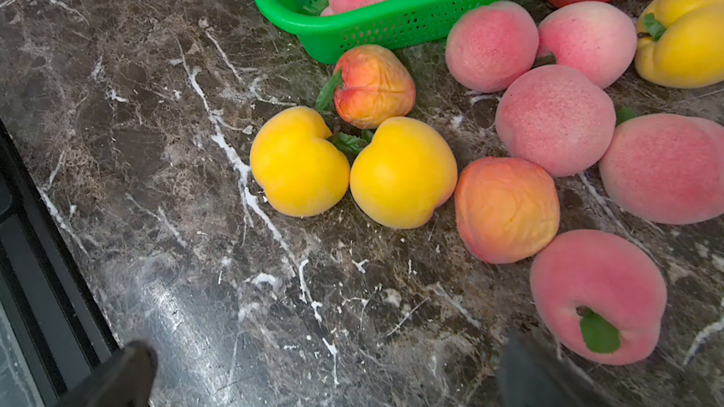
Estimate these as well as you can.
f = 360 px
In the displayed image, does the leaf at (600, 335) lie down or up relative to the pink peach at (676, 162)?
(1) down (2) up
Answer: 1
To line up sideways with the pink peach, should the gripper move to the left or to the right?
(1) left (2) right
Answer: 2
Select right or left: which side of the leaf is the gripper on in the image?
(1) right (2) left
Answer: 2
